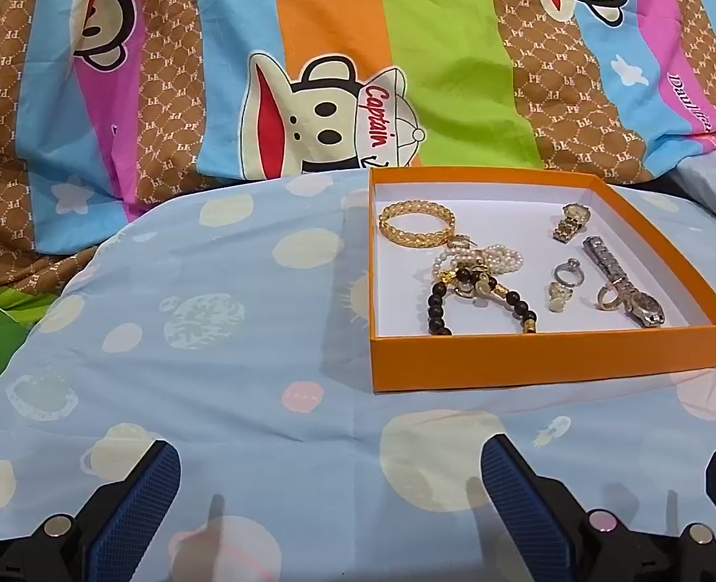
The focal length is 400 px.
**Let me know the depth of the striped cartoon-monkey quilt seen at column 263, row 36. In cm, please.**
Its depth is about 40 centimetres.

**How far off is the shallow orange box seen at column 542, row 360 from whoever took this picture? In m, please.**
Roughly 0.16 metres.

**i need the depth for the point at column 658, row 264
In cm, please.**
Roughly 22 centimetres from the viewpoint.

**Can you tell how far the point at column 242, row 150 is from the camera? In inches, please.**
Approximately 18 inches.

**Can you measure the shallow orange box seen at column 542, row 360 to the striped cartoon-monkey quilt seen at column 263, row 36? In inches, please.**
It comes to 18 inches.

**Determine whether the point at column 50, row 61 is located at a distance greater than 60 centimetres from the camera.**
No

